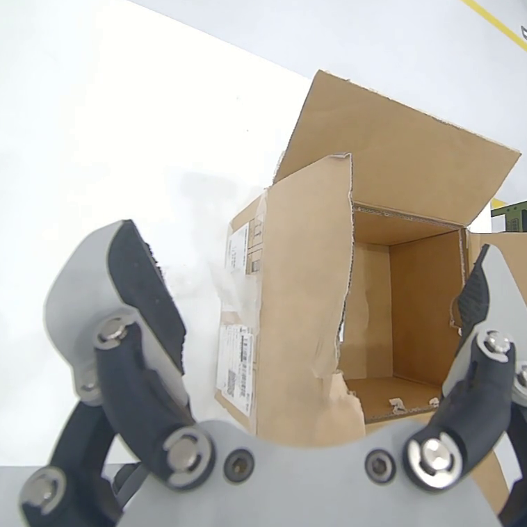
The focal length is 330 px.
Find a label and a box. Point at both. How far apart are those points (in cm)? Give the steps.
Label: at (237, 339), depth ≈ 36.8 cm
Box: at (348, 263), depth ≈ 22.4 cm
Gap across the image ≈ 14.6 cm
Depth gap = 36.8 − 22.4 = 14.4 cm
Distance = √(gap across the image² + depth gap²) = √(14.6² + 14.4²) = 20.5 cm
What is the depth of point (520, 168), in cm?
204.6
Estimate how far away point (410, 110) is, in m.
0.323
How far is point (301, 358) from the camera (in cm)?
24.7
